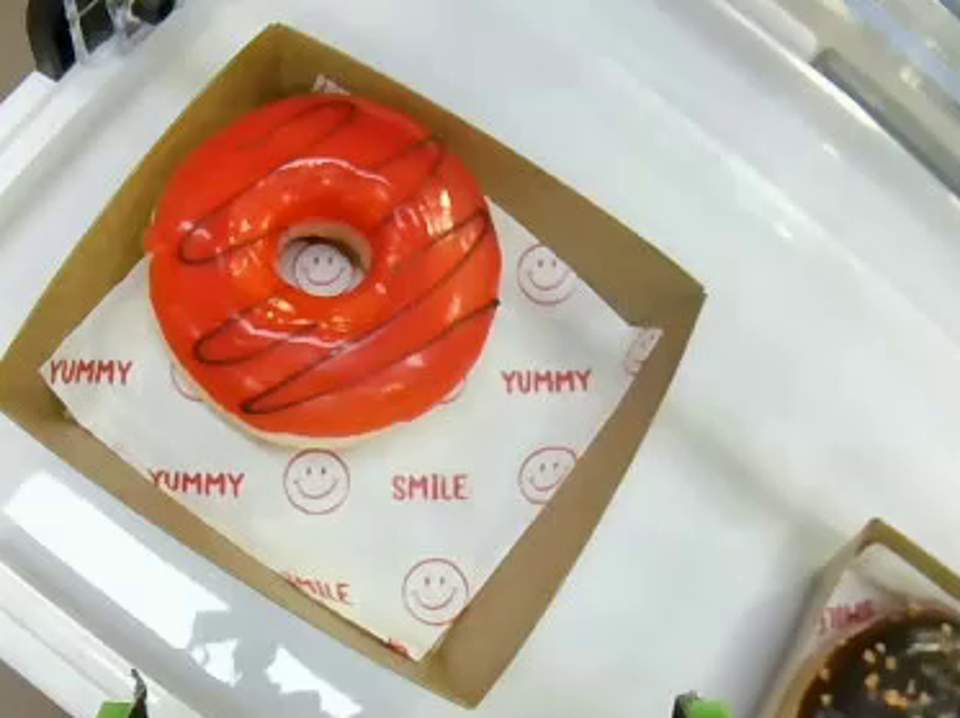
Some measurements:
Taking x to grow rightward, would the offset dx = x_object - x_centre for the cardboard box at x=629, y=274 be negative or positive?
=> positive
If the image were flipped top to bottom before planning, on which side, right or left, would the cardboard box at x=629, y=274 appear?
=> right
